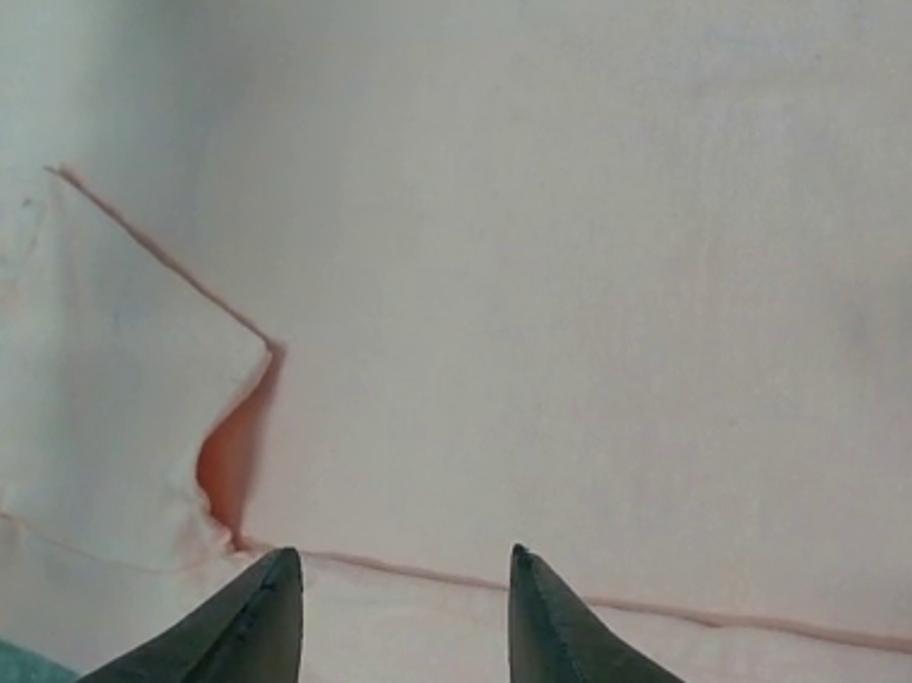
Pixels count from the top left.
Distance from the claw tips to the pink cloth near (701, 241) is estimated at 5.8 inches.
